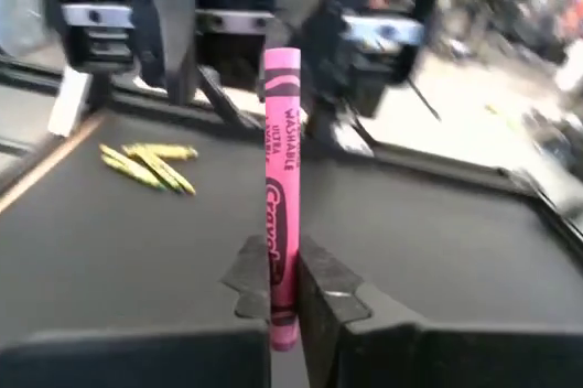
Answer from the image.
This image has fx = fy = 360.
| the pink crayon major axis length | 8 centimetres |
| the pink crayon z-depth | 9 centimetres |
